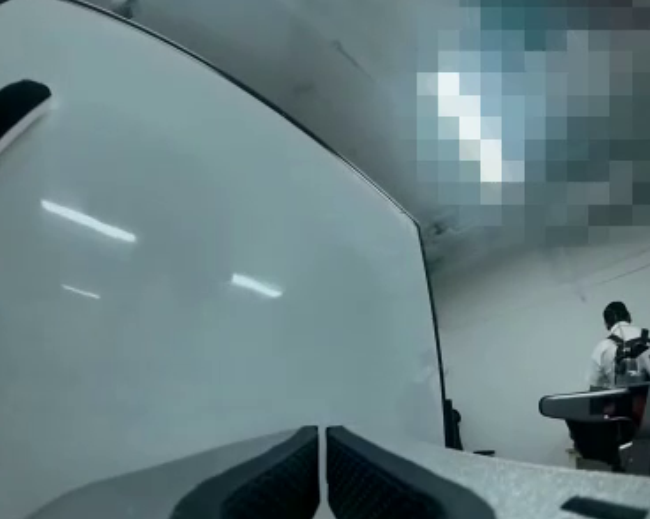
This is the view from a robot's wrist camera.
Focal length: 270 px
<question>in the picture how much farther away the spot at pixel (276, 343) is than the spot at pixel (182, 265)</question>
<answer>5.1cm</answer>
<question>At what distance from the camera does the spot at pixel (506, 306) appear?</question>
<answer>296.4cm</answer>
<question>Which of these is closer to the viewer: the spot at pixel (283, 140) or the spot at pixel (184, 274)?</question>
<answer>The spot at pixel (184, 274)</answer>
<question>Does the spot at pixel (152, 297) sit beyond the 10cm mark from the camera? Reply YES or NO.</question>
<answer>YES</answer>
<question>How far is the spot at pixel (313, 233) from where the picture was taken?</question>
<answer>50.3cm</answer>
